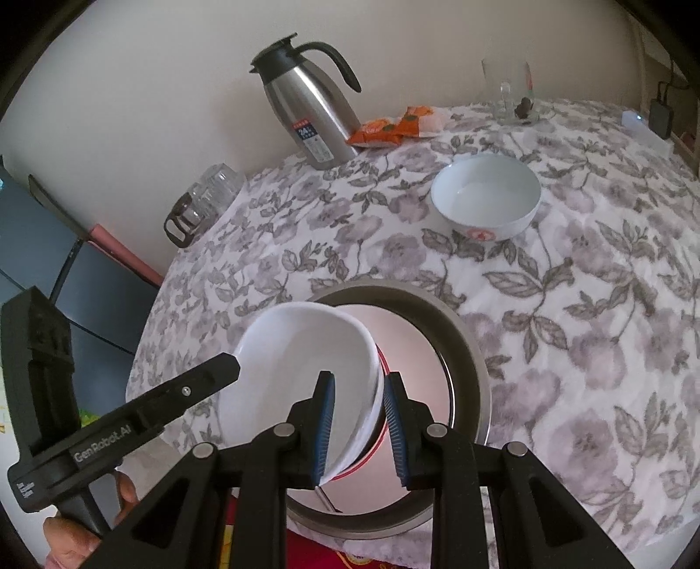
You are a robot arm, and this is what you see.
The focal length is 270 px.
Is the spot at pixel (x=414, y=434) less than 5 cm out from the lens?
no
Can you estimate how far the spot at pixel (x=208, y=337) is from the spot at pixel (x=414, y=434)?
41.5 cm
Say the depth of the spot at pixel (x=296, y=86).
33.0 cm
